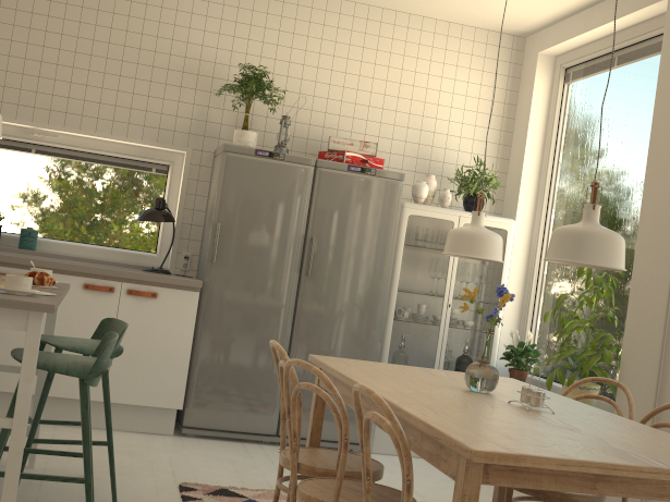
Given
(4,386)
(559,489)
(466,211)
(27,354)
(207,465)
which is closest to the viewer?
(559,489)

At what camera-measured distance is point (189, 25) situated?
619 centimetres

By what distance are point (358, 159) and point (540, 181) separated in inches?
52.6

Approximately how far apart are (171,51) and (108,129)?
64 centimetres

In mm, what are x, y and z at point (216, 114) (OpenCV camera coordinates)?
(-768, -882, 6243)

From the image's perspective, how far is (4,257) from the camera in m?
5.40

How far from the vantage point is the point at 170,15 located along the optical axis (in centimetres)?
617

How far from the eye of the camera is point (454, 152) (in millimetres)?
6626

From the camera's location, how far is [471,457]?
7.13 feet

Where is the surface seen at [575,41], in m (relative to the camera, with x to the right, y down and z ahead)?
(1.53, -1.33, 6.09)

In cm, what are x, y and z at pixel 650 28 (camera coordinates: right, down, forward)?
(177, -125, 538)

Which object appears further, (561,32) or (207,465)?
(561,32)

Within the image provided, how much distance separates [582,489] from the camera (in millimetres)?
2376

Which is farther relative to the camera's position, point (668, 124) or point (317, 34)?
point (317, 34)

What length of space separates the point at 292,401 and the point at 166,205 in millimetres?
3179

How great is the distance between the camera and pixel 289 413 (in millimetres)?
3105

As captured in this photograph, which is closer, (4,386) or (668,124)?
(668,124)

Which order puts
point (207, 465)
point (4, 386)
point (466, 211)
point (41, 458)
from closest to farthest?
1. point (41, 458)
2. point (207, 465)
3. point (4, 386)
4. point (466, 211)

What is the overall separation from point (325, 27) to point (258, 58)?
0.50 meters

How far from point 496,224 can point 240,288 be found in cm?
171

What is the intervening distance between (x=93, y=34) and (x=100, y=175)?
897 millimetres

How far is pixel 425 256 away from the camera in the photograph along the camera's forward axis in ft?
20.0

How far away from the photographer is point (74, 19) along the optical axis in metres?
6.03
